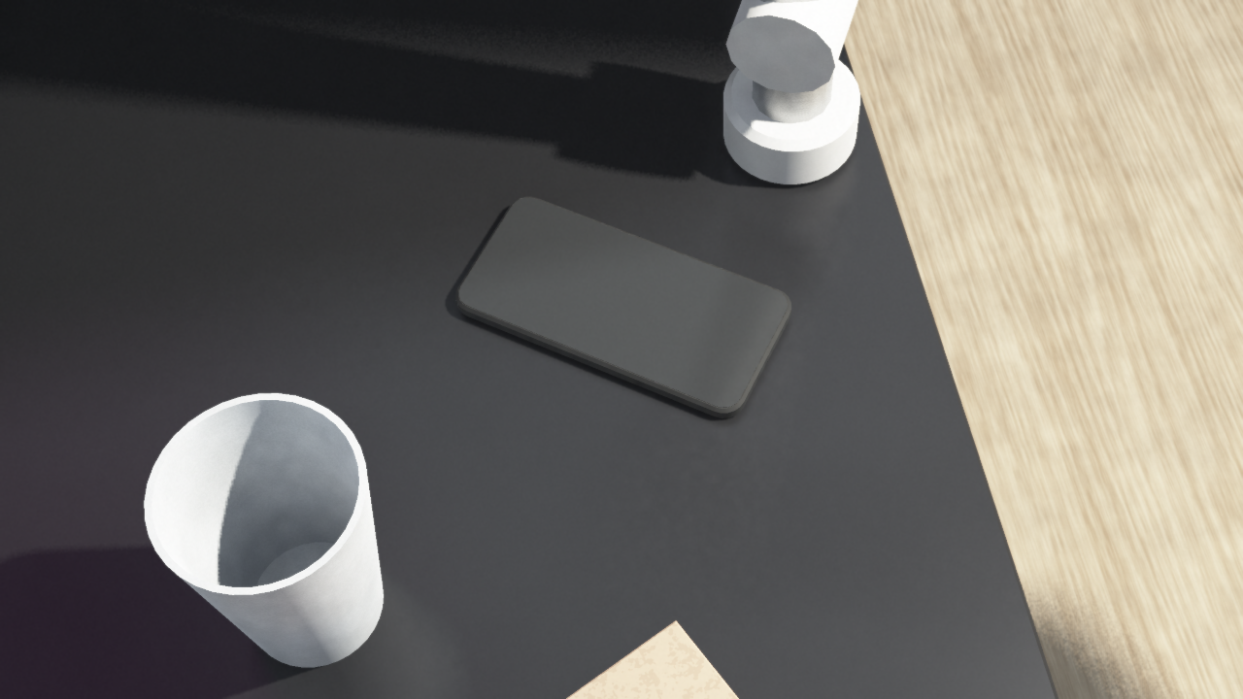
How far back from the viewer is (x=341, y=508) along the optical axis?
0.73m

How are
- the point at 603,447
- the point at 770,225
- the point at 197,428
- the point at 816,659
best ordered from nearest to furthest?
the point at 197,428, the point at 816,659, the point at 603,447, the point at 770,225

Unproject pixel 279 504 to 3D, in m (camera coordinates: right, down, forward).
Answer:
(-0.148, 0.067, 0.733)

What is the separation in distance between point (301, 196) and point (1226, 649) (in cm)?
97.9

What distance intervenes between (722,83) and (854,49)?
3.237 ft

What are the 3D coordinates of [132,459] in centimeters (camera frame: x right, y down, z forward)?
(-22.9, 5.2, 79.2)

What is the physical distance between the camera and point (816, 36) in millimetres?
758

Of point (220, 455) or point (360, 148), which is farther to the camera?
point (360, 148)

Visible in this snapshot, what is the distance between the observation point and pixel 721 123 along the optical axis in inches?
34.53

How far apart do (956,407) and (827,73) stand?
0.543 ft

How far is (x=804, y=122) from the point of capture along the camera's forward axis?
0.83 m

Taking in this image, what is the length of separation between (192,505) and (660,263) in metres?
0.26

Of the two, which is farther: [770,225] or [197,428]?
[770,225]

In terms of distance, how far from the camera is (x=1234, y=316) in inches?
64.65

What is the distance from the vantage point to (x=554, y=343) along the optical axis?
31.68 inches

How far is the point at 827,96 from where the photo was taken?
32.61 inches

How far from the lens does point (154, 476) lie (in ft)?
2.17
